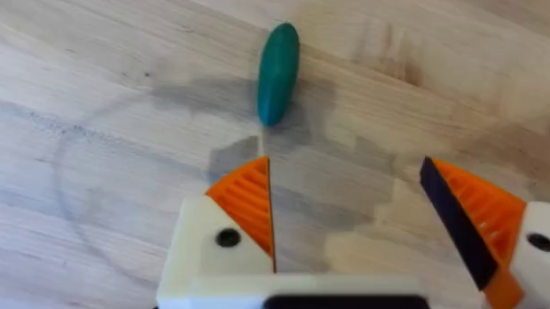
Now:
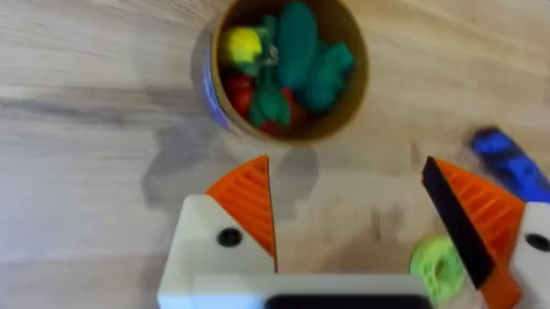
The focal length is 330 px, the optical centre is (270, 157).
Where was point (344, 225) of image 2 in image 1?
[520, 100]
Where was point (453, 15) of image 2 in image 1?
out of view
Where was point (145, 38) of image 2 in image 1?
out of view
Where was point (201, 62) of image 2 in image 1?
out of view
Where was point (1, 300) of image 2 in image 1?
[184, 36]
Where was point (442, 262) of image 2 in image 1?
out of view
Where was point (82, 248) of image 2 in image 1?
[257, 15]
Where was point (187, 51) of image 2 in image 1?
out of view
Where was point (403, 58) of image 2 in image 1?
out of view
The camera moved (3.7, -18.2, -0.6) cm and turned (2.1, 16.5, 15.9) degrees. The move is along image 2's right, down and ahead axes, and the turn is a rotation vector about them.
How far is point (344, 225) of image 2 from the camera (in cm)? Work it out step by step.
In image 1: (520, 100)
Lens distortion: small
With the camera's turn undone = (520, 100) rotated by (-2.1, -16.5, -15.9) degrees = (375, 75)
Disparity in y = 75 - 225 = -150 px
Pixels from centre = 75 - 157 = -82 px
Depth = (focal length * move down - pixels from centre * move ahead) / disparity = (330 * (-18.2) - (-82) * (-0.6)) / (-150) = (-6006 - 49.2) / (-150) = -6055.2 / (-150) = 40.4 cm
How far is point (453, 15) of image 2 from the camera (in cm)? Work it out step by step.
In image 1: out of view, so can't triangulate
Estimated depth: about 46.7 cm
